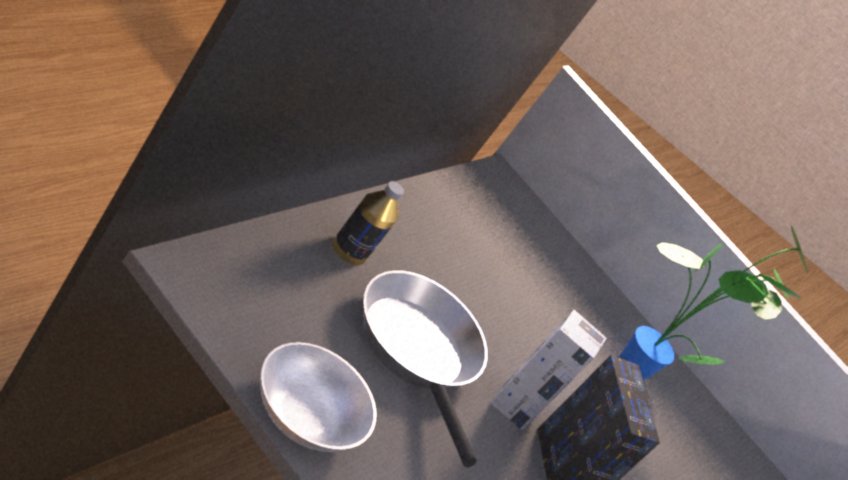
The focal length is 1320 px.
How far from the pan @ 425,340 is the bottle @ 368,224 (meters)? ~0.22 m
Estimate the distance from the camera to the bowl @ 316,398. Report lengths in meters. ~2.01 m
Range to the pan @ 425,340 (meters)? ~2.24 m
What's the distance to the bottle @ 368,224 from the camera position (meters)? ~2.22 m
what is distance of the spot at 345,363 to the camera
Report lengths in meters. ~2.02 m
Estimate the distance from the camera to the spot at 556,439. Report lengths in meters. ~2.19 m
